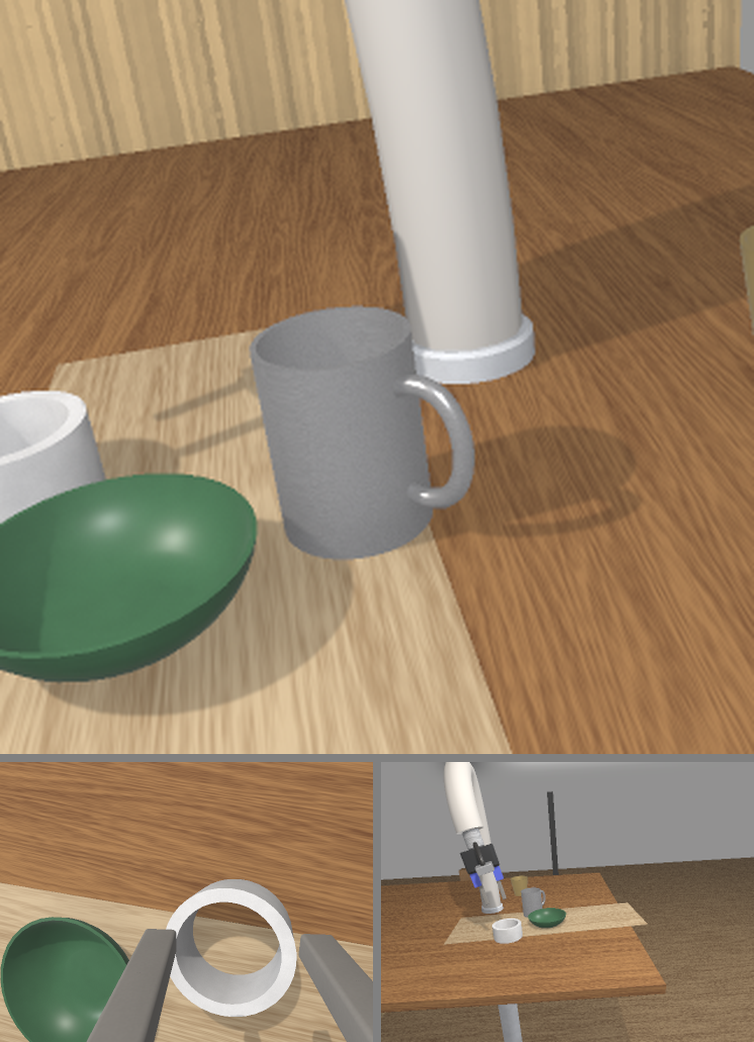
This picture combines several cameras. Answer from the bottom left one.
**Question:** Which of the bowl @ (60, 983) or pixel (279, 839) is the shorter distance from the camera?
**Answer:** Pixel (279, 839).

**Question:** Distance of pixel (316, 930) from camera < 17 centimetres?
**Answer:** No.

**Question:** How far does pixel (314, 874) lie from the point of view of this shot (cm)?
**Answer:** Around 22.6 centimetres.

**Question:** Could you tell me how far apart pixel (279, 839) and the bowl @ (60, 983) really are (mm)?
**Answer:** Around 258 millimetres.

